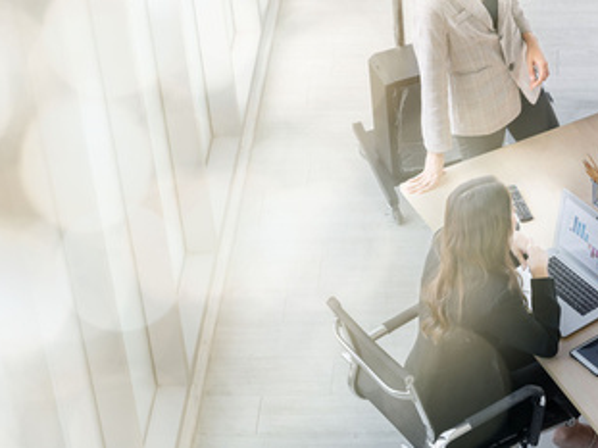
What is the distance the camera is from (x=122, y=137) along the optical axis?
3806mm

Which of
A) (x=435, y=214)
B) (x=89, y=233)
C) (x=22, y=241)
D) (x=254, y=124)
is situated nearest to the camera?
(x=22, y=241)

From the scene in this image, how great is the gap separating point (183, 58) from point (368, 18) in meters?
2.37

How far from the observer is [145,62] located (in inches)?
167

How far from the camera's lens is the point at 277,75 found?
252 inches

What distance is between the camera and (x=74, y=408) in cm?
324

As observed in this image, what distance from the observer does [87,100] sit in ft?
11.3

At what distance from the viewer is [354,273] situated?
520 cm

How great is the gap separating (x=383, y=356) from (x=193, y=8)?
6.60 ft

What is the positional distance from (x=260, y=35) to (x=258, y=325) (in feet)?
6.57

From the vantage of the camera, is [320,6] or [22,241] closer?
[22,241]

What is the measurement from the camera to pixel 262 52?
643 centimetres

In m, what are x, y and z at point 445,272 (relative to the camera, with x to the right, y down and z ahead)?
(0.42, 0.14, 3.60)

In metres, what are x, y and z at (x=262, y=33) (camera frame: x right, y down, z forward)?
(-0.19, -0.98, 6.52)

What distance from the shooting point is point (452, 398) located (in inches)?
145

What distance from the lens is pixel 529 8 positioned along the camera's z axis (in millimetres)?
6656

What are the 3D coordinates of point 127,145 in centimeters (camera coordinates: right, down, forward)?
(-52, -24, 386)

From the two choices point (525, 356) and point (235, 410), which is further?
point (235, 410)

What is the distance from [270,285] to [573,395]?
1.83 metres

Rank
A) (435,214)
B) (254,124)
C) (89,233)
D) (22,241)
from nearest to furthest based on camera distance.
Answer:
(22,241)
(89,233)
(435,214)
(254,124)

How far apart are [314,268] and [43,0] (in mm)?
2564

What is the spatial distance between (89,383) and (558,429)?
5.79 feet
